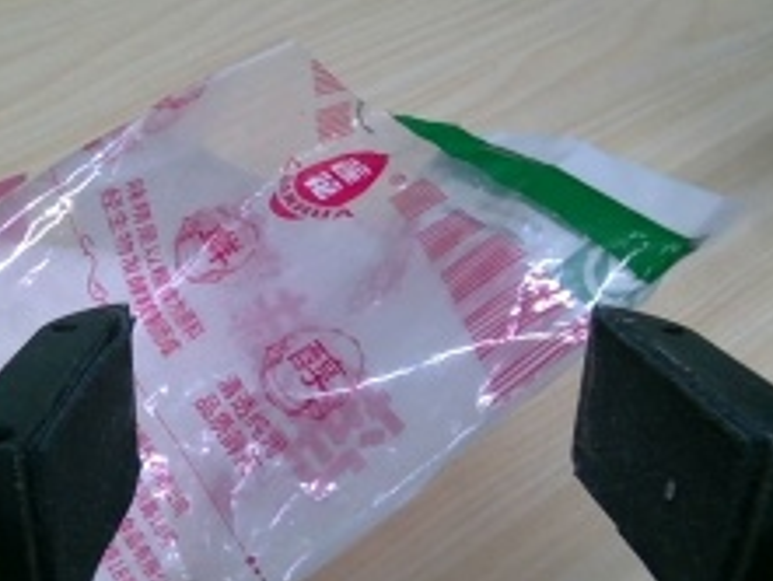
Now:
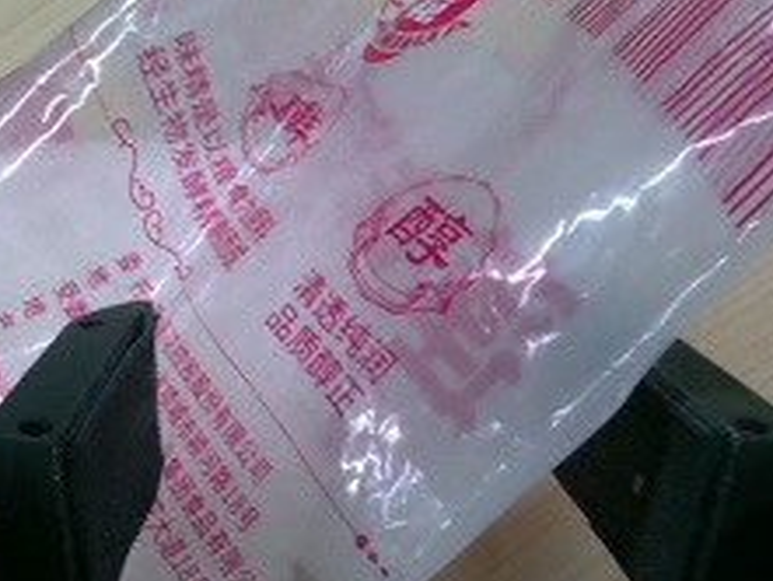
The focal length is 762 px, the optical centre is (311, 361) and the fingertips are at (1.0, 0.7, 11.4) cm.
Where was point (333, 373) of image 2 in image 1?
[241, 446]
